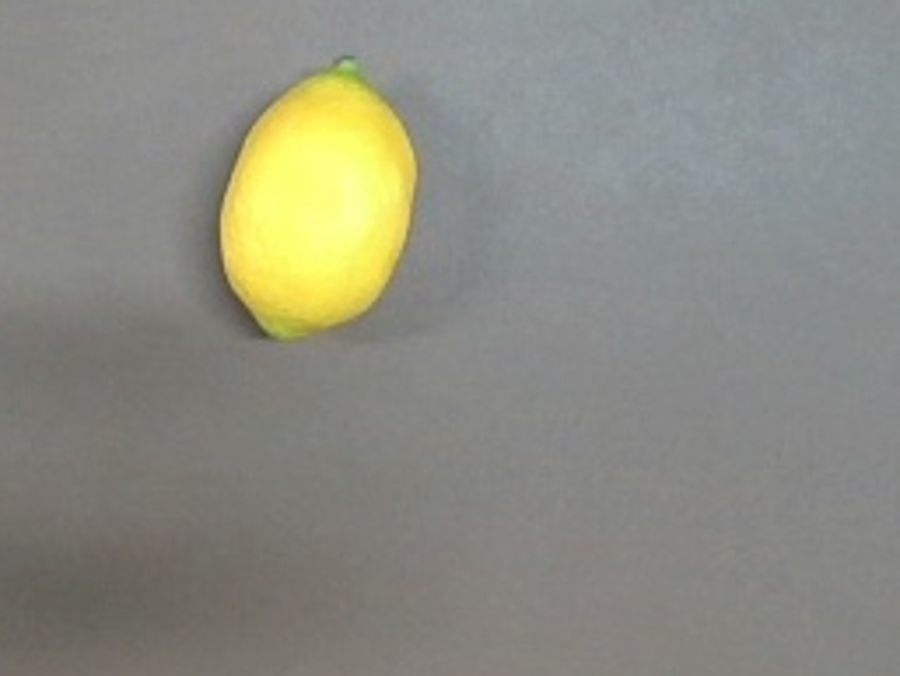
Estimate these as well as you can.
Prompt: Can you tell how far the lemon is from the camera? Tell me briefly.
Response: Estimated at 42.8 cm.

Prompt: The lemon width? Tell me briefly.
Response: Approximately 7.2 cm.

